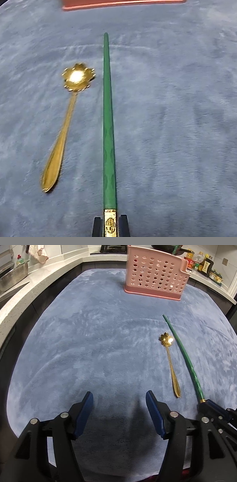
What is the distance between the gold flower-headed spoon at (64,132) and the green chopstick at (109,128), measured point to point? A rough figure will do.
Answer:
approx. 36 millimeters
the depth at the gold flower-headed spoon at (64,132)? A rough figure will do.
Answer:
approx. 172 millimeters
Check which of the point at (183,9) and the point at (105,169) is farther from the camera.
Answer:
the point at (183,9)
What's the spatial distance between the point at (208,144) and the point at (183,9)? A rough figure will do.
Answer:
approx. 217 millimeters
